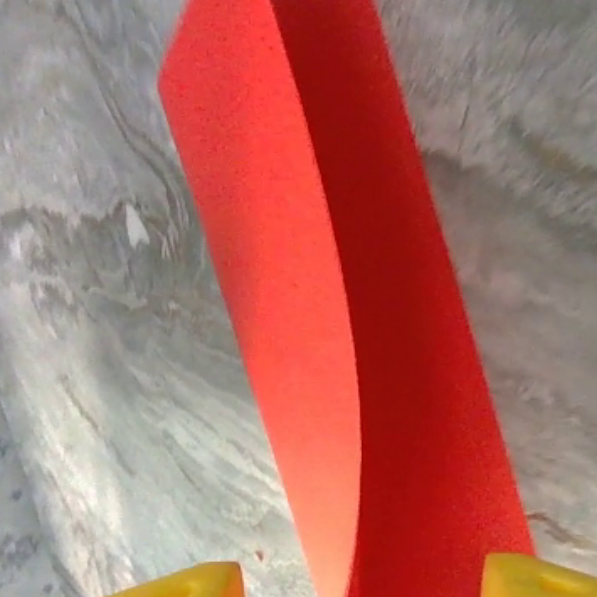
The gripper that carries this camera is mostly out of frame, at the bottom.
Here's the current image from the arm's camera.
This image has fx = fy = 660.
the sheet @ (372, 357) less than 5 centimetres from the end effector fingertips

No.

